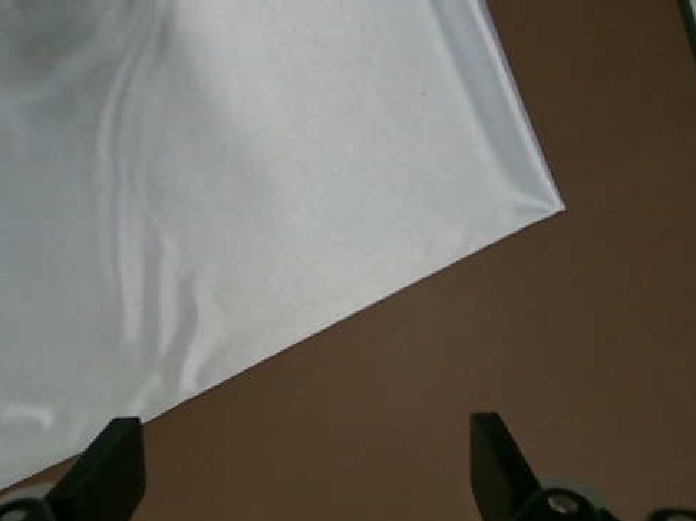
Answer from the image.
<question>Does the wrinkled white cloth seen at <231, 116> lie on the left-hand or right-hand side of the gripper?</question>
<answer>Left</answer>
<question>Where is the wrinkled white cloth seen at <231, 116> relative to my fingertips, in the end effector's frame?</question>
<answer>Left 7.9 cm, up 11.0 cm, forward 30.7 cm</answer>
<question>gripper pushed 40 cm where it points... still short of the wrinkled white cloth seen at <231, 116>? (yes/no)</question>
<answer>No</answer>
